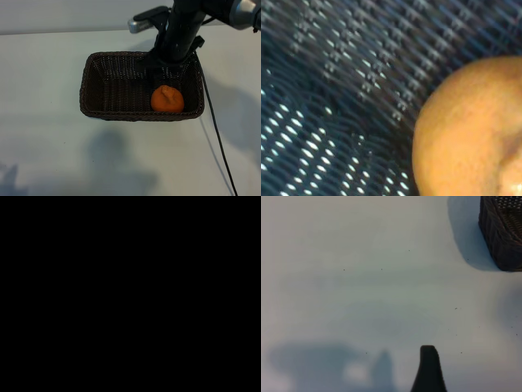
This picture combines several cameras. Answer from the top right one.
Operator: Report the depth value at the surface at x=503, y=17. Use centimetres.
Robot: About 21.3 centimetres.
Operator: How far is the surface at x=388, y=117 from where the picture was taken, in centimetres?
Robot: 22.6 centimetres from the camera.
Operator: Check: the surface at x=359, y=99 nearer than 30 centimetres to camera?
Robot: Yep
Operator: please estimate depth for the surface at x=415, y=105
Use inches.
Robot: The surface at x=415, y=105 sits about 8.8 inches away.
